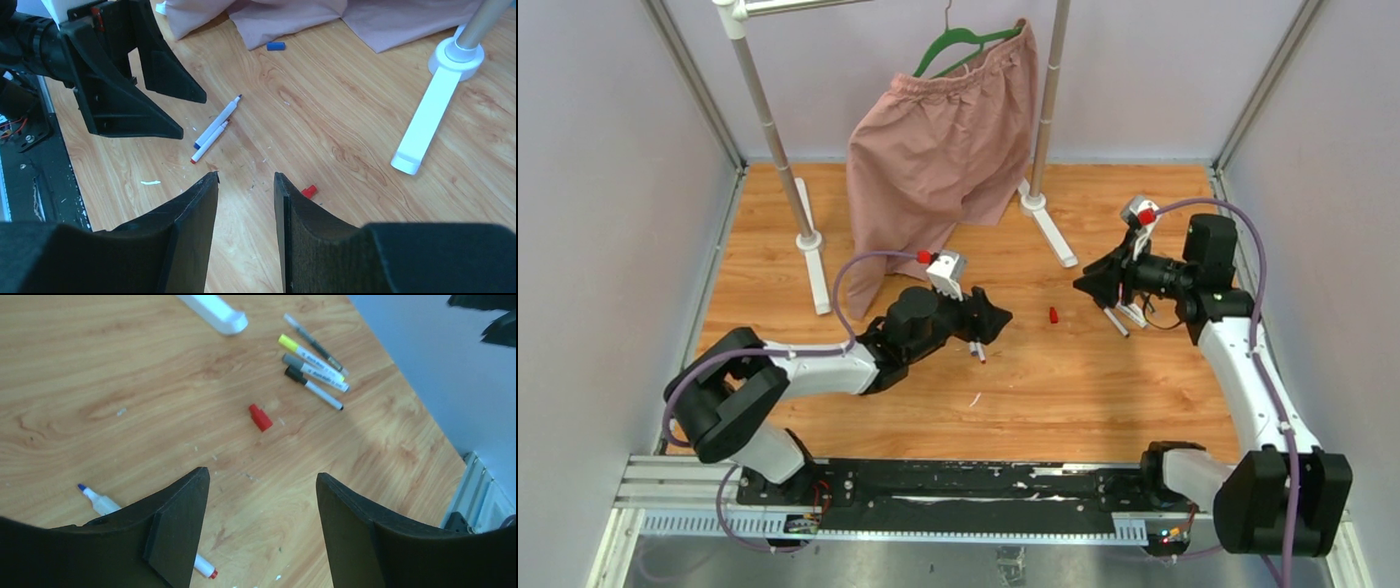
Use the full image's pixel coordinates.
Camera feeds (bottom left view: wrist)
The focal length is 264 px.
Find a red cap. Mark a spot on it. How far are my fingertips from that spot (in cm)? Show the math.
Where the fingertips would meet: pixel (261, 477), depth ≈ 14.9 cm
Red cap: pixel (260, 417), depth ≈ 30.7 cm
Ahead = object depth - fingertip depth = 30.7 - 14.9 = 15.8 cm
Right of the fingertips ≈ -0.2 cm
Down from the fingertips ≈ -5.0 cm
Straight-line distance = sqrt(ahead^2 + right^2 + down^2) = sqrt(15.8^2 + (-0.2)^2 + (-5.0)^2) = 16.6 cm
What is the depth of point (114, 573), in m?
0.059
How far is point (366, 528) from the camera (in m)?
0.075
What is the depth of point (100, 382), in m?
0.243
